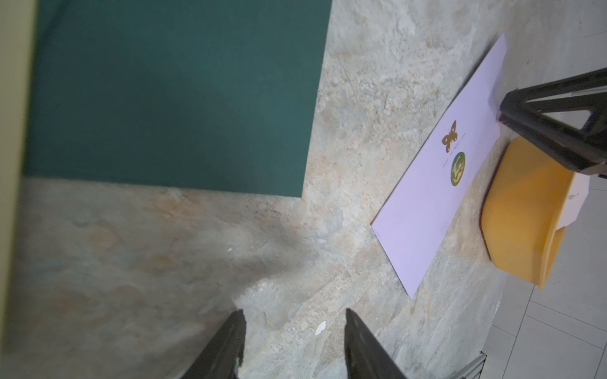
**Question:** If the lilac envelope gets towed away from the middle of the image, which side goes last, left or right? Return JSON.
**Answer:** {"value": "left"}

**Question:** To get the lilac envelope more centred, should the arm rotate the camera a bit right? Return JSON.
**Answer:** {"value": "yes"}

